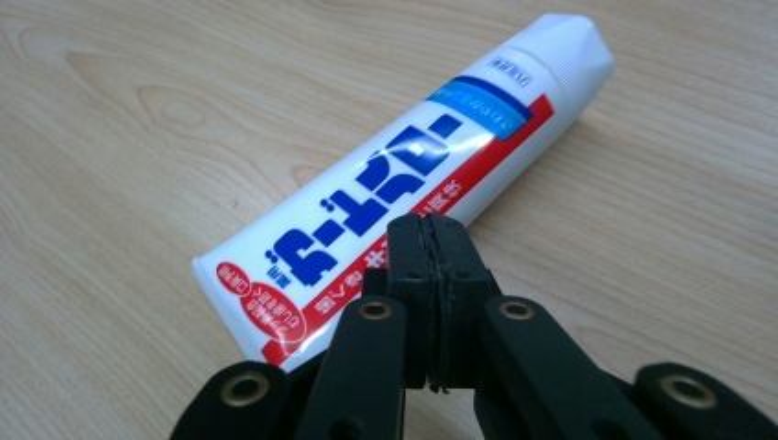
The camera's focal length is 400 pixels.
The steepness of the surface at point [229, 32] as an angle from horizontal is 0 deg.
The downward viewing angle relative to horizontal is 62 deg.
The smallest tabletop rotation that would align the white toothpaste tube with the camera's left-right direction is 39 deg.
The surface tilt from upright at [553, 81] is 61 deg.
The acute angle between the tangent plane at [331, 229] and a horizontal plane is 1 deg.
